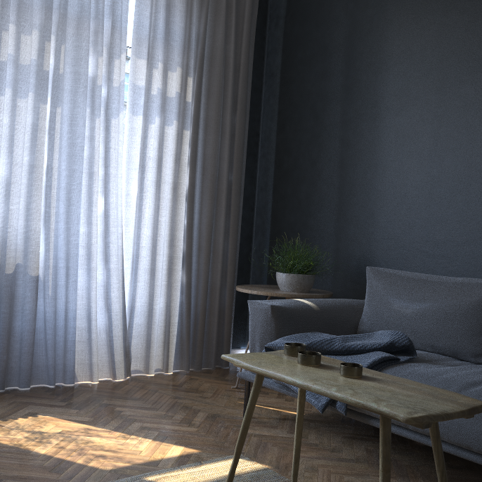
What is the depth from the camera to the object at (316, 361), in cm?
188.3
